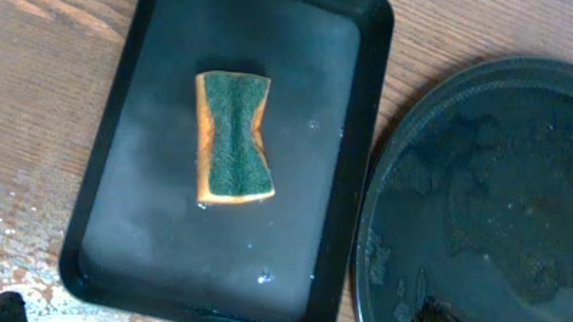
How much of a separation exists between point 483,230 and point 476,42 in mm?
166

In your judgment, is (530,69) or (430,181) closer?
(430,181)

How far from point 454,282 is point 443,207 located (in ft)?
0.20

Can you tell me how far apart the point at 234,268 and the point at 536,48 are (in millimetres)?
344

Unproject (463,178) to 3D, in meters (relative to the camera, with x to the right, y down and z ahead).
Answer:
(0.145, 0.015, 0.413)

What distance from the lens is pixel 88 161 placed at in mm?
289

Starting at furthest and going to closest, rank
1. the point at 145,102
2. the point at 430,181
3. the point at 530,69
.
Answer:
the point at 530,69
the point at 430,181
the point at 145,102

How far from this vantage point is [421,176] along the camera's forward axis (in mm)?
399

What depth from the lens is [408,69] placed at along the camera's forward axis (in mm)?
414

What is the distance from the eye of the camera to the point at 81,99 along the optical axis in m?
0.32

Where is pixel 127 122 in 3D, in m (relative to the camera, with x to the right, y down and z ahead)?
(-0.117, -0.028, 0.329)

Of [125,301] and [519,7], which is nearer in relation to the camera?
[125,301]

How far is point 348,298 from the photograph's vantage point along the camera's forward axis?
37.0 centimetres

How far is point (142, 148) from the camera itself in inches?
13.02

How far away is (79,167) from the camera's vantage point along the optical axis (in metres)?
0.32

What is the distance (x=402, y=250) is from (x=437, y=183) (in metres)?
0.06

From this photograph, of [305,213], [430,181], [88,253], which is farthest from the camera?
[430,181]

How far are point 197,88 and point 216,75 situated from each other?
0.87 inches

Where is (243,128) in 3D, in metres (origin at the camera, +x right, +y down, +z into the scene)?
(-0.031, -0.023, 0.325)

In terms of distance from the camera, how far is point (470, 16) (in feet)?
1.45

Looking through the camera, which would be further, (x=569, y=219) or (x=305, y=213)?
(x=569, y=219)

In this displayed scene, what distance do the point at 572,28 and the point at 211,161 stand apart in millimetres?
379

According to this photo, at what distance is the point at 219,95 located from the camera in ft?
1.06
